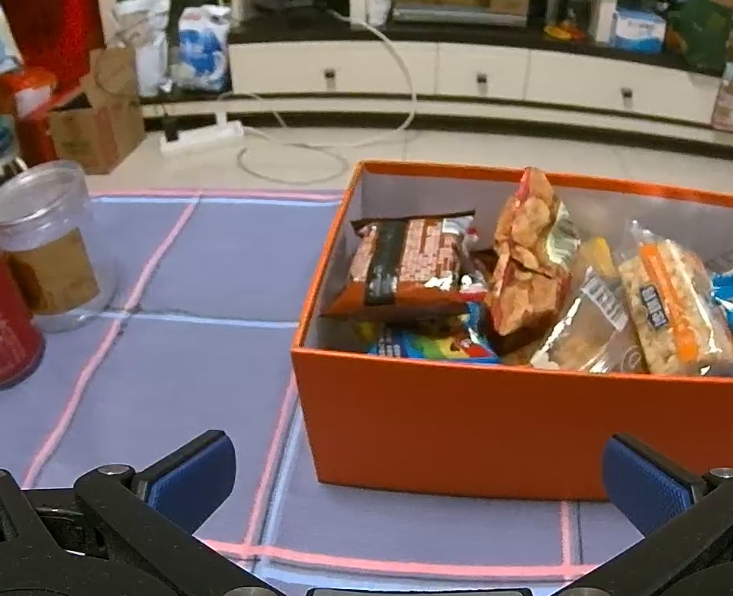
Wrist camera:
camera depth of the spot at pixel (232, 6)	148cm
sensor-to-spot at pixel (397, 433) distance	26cm
depth to the spot at pixel (352, 342)	29cm
range to the spot at pixel (515, 281)	25cm
the spot at pixel (232, 6) ↔ the spot at pixel (36, 137) distance	68cm
